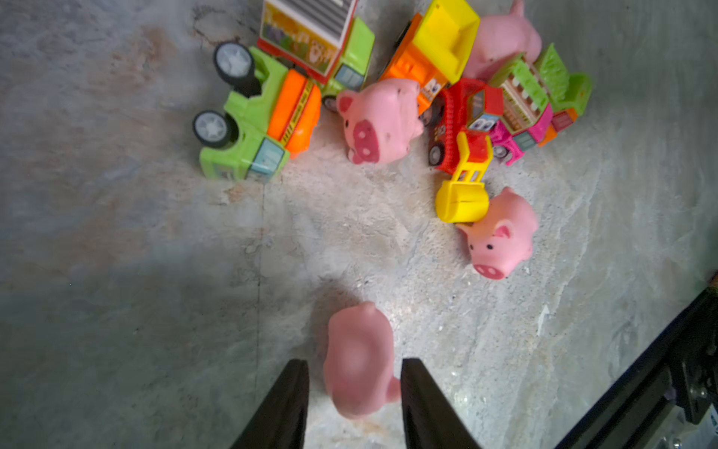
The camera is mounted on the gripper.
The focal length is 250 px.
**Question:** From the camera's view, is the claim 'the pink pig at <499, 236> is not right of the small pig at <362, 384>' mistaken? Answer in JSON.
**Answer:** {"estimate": "yes"}

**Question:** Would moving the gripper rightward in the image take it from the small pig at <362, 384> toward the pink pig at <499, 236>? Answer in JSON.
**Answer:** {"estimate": "yes"}

